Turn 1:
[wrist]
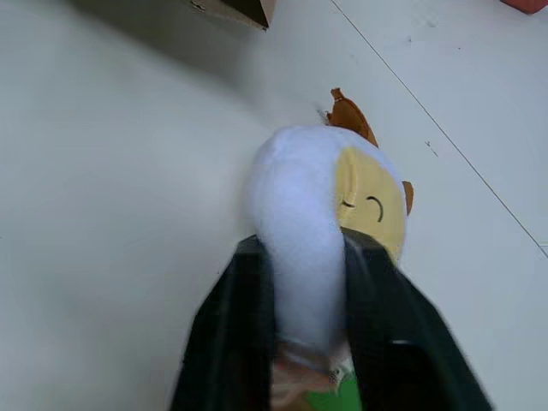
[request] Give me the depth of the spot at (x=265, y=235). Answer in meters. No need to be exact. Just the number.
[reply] 0.08
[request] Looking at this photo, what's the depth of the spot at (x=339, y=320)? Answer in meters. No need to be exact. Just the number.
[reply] 0.08
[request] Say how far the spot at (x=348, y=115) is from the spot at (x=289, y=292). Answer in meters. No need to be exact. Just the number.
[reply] 0.11
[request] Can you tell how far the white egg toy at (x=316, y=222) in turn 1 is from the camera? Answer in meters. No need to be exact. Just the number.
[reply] 0.08
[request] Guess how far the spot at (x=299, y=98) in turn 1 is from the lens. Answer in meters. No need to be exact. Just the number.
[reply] 0.18
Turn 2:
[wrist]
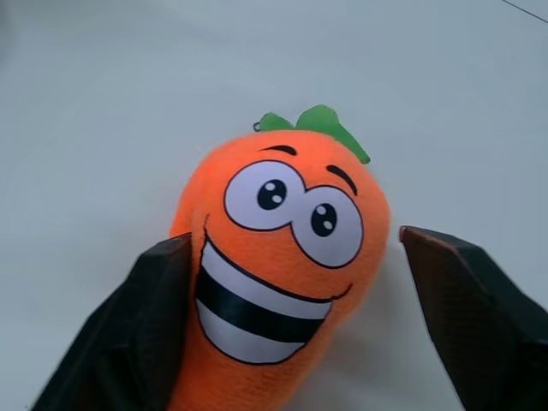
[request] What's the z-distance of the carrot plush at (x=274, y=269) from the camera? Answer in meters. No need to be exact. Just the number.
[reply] 0.08
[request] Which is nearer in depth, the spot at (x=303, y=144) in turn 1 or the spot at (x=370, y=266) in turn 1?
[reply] spot at (x=370, y=266) in turn 1
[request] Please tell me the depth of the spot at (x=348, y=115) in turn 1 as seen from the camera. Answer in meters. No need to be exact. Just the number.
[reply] 0.16
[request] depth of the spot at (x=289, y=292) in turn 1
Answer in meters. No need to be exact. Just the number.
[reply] 0.08
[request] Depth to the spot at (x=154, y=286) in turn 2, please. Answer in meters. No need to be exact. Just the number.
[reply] 0.07
